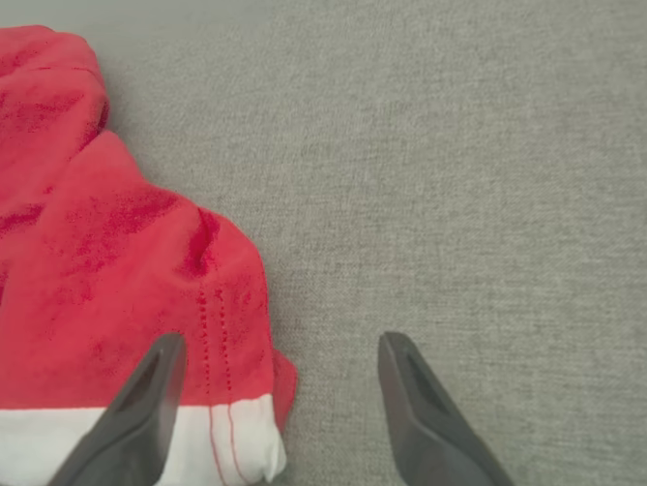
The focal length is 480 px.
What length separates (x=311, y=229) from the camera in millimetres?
161

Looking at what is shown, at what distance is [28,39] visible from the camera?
0.26 m

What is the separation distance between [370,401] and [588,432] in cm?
4.9

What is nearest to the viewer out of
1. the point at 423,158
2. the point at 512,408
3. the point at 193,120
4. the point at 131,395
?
the point at 131,395

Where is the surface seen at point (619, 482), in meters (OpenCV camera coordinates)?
(0.063, 0.051, 0.100)

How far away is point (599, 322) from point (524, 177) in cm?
5.1

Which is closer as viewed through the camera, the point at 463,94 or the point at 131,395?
the point at 131,395

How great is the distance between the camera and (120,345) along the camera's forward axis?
11.7 centimetres

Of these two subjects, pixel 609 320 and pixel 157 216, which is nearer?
pixel 609 320

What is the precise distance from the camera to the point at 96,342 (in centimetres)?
11.7

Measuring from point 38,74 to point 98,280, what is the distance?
0.440 feet

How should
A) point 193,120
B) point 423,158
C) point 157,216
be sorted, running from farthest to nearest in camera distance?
1. point 193,120
2. point 423,158
3. point 157,216

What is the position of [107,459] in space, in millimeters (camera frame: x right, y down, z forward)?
(-33, 33, 66)

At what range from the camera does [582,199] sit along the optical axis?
0.14 m

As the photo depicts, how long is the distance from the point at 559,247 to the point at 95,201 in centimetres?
13.3

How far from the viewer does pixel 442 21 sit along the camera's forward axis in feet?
0.73

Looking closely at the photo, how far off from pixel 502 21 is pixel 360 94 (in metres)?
0.06

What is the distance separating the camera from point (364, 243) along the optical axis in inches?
6.01

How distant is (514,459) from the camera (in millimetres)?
108

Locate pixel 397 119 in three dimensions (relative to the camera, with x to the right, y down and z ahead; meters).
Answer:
(0.027, -0.044, 0.185)

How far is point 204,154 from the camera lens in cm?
20.3

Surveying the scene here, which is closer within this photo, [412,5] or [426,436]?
[426,436]

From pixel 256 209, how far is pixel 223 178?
0.03 meters
